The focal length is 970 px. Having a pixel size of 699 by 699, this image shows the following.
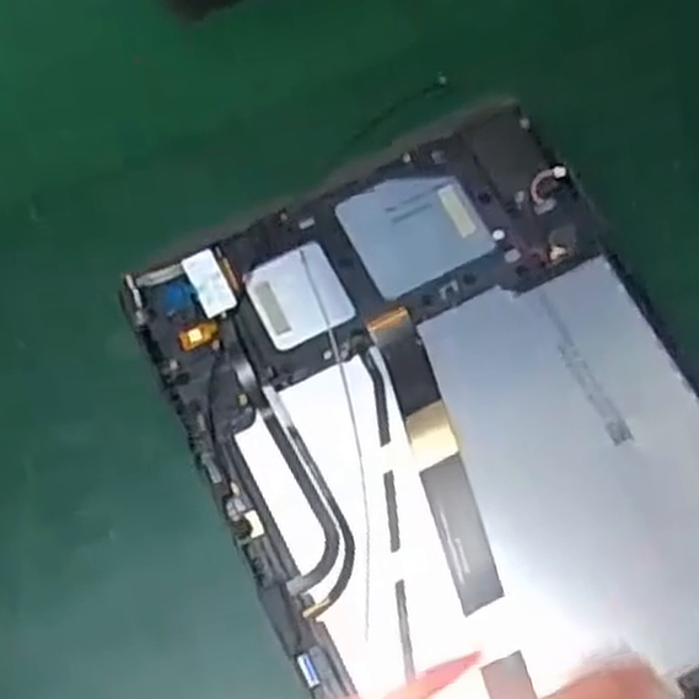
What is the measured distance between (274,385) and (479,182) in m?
0.097

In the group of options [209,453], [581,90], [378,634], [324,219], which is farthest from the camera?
[581,90]

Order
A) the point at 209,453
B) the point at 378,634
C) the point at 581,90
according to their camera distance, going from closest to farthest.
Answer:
the point at 378,634 → the point at 209,453 → the point at 581,90

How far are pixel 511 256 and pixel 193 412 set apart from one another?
0.369 ft

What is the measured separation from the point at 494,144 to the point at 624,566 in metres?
0.151

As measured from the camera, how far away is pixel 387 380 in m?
0.307

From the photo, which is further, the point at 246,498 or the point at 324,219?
the point at 324,219

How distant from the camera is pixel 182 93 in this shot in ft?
1.367

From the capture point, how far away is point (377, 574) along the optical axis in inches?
11.08

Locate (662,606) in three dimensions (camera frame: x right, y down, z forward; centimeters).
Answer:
(8.9, 7.3, 26.1)

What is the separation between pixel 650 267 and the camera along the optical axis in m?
0.337

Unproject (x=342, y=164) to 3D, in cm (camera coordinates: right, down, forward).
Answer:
(-0.1, -6.2, 35.4)

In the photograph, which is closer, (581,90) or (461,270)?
(461,270)

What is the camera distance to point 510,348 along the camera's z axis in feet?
1.006

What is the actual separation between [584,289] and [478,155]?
6.2 cm

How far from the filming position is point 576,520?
27.9 centimetres

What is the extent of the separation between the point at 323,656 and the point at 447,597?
3.9 cm

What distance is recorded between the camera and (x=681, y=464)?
27.8 centimetres

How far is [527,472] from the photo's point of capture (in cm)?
28.8

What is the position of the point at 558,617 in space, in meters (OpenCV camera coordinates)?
(0.059, 0.077, 0.266)

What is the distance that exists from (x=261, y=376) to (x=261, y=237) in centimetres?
5.2

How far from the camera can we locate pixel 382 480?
0.966 feet

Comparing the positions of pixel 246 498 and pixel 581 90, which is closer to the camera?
pixel 246 498
